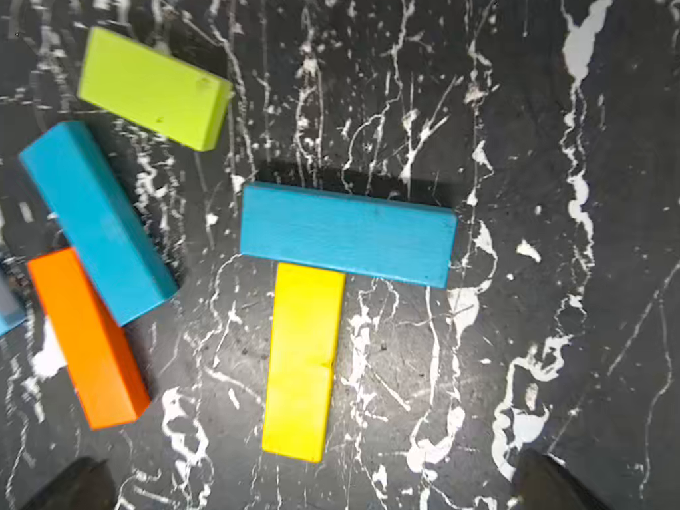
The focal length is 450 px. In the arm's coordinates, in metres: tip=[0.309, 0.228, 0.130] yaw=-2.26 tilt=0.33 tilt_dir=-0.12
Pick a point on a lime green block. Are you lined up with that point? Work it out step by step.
Lime green block: at (150, 88)
Going straight down, the gripper lands at: (364, 291)
Offset right in the picture ~ -0.092 m
Offset up in the picture ~ 0.083 m
Picture right, in the arm's axes = (cos(yaw), sin(yaw)) = (cos(-2.26), sin(-2.26)) = (-0.636, -0.772)
Picture up, in the arm's axes = (-sin(yaw), cos(yaw)) = (0.772, -0.636)
Move = offset right * picture right + offset up * picture up = -0.092 * (-0.636, -0.772) + 0.083 * (0.772, -0.636) = (0.123, 0.018) m
New position = tip + move = (0.309, 0.228) + (0.123, 0.018) = (0.432, 0.246) m
Length of the move = sqrt(0.123**2 + 0.018**2) = 0.124 m
Lined up (within 0.02 m)? 0.124 >= 0.02, so no
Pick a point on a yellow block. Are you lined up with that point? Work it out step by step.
Yellow block: at (305, 313)
Going straight down, the gripper lands at: (364, 291)
Offset right in the picture ~ -0.026 m
Offset up in the picture ~ -0.007 m
Picture right, in the arm's axes = (cos(yaw), sin(yaw)) = (cos(-2.26), sin(-2.26)) = (-0.636, -0.772)
Picture up, in the arm's axes = (-sin(yaw), cos(yaw)) = (0.772, -0.636)
Move = offset right * picture right + offset up * picture up = -0.026 * (-0.636, -0.772) + (-0.007) * (0.772, -0.636) = (0.011, 0.025) m
New position = tip + move = (0.309, 0.228) + (0.011, 0.025) = (0.320, 0.253) m
Length of the move = sqrt(0.011**2 + 0.025**2) = 0.027 m
Lined up (within 0.02 m)? 0.027 >= 0.02, so no
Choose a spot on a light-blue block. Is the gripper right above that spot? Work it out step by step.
Light-blue block: at (65, 163)
Going straight down, the gripper lands at: (364, 291)
Offset right in the picture ~ -0.138 m
Offset up in the picture ~ 0.054 m
Picture right, in the arm's axes = (cos(yaw), sin(yaw)) = (cos(-2.26), sin(-2.26)) = (-0.636, -0.772)
Picture up, in the arm's axes = (-sin(yaw), cos(yaw)) = (0.772, -0.636)
Move = offset right * picture right + offset up * picture up = -0.138 * (-0.636, -0.772) + 0.054 * (0.772, -0.636) = (0.129, 0.072) m
New position = tip + move = (0.309, 0.228) + (0.129, 0.072) = (0.438, 0.300) m
Length of the move = sqrt(0.129**2 + 0.072**2) = 0.148 m
Lined up (within 0.02 m)? 0.148 >= 0.02, so no
